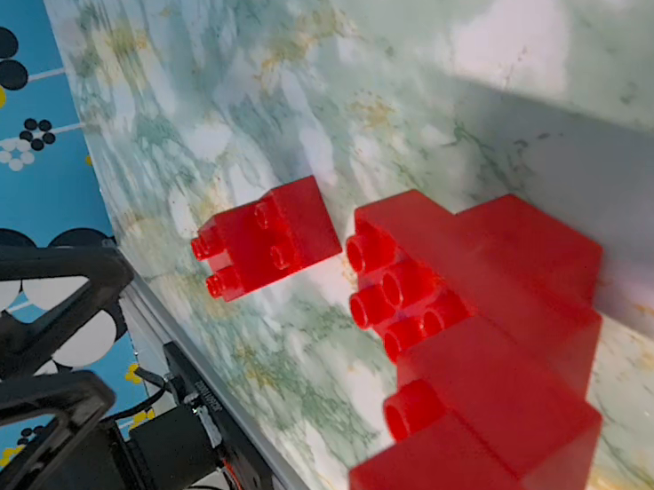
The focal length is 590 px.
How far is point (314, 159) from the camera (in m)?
0.220
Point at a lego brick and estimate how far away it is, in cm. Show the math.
Position in the image: (466, 372)
Endpoints: (399, 357), (591, 461)
Size in the image = sqrt((591 - 399)**2 + (461 - 357)**2) = 218 px
Physical size ~ 3.4 cm
Distance from the camera = focal length * physical size / size in the image = 590 * 3.4 / 218 = 9.2 cm
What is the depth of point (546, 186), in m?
0.142
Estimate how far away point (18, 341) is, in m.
0.239
